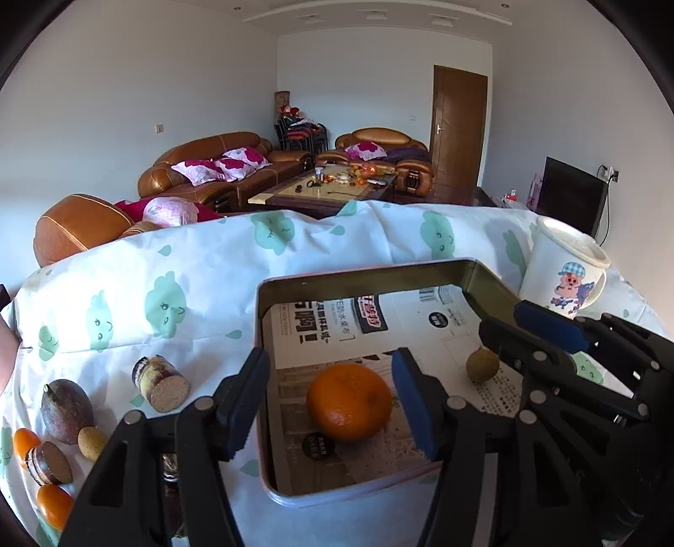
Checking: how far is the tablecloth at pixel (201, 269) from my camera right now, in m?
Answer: 0.211 m or so.
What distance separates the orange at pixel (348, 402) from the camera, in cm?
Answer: Depth: 12.4 cm.
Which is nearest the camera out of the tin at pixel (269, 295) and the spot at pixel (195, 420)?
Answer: The spot at pixel (195, 420) is in front.
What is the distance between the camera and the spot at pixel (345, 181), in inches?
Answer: 71.3 in or so.
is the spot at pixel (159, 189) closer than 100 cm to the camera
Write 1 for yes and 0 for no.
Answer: 0
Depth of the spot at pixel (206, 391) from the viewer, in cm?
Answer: 15.8 cm from the camera.
